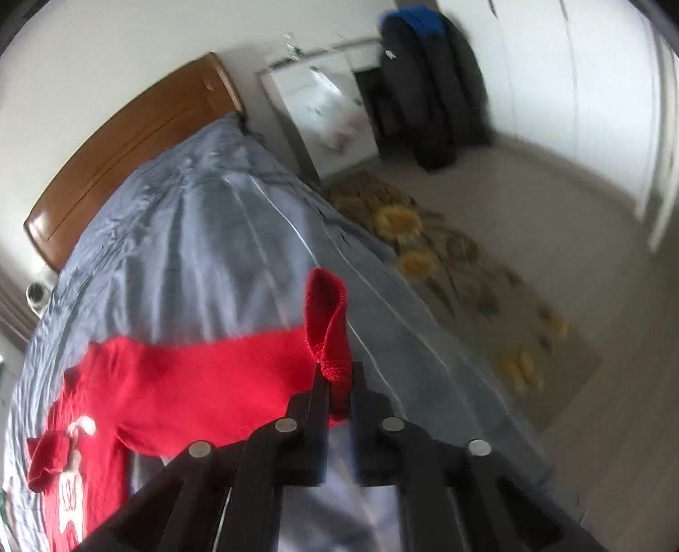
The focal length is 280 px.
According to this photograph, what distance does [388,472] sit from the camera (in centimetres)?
6.2

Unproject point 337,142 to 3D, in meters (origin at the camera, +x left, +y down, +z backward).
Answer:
(0.007, -0.731, -1.394)

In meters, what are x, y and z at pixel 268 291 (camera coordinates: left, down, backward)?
(0.070, 0.015, -0.268)

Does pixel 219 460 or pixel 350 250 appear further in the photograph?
pixel 350 250

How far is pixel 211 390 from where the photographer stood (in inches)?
8.37

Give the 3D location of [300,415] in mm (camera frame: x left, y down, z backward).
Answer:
(13, 46, -83)

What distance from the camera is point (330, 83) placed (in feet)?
3.789

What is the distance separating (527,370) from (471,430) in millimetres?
629

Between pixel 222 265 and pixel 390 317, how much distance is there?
0.211m

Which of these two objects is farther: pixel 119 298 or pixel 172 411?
pixel 119 298

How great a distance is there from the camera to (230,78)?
1.239 meters

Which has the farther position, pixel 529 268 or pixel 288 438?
pixel 529 268

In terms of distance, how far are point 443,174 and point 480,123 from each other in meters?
0.488

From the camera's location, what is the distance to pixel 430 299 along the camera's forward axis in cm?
86.2

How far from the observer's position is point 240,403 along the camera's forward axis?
0.192 metres

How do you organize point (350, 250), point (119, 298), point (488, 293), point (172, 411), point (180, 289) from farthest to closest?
point (488, 293), point (119, 298), point (180, 289), point (350, 250), point (172, 411)

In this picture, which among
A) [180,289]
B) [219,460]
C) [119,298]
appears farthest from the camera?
[119,298]

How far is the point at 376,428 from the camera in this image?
7.7 centimetres

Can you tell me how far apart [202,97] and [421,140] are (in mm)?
1270

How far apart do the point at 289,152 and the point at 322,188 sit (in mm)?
424

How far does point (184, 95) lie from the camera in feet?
3.837

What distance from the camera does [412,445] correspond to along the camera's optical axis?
0.213 feet

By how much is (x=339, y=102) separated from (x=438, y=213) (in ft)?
2.483
